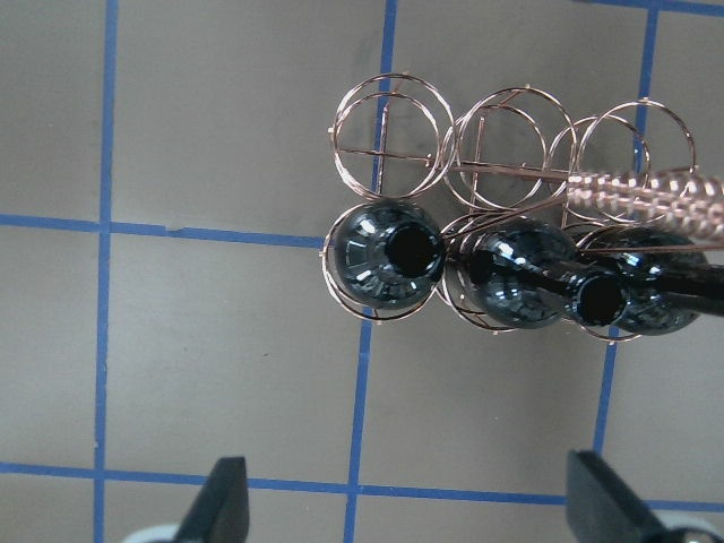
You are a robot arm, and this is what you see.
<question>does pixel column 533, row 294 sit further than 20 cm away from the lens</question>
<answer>Yes</answer>
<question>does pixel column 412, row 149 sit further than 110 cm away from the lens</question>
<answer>No</answer>
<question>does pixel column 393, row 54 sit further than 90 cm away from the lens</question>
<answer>No</answer>
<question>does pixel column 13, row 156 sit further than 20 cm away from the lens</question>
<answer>Yes</answer>
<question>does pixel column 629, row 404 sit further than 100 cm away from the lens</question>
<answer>No</answer>
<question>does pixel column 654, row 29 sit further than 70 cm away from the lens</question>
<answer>No</answer>
